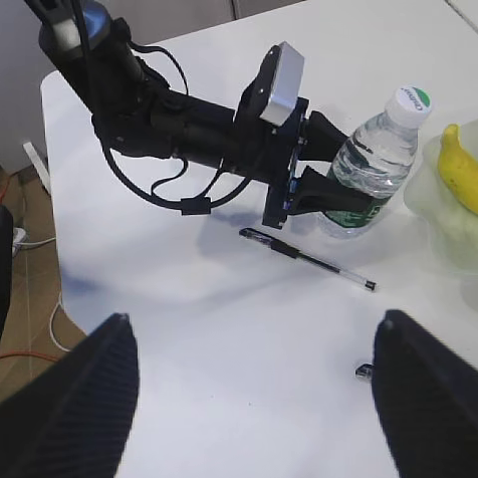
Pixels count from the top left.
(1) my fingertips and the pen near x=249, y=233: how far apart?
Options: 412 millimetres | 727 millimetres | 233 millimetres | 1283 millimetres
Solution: 412 millimetres
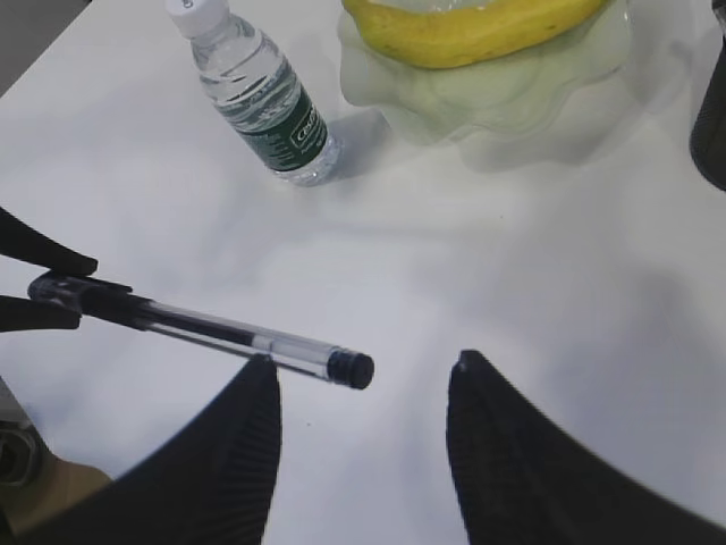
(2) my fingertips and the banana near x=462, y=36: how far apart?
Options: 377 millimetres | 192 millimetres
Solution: 377 millimetres
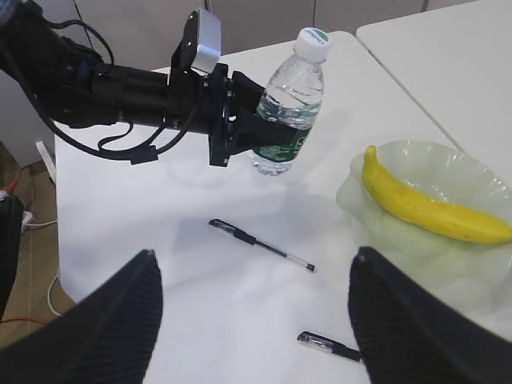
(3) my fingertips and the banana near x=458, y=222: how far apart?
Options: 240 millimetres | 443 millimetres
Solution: 443 millimetres
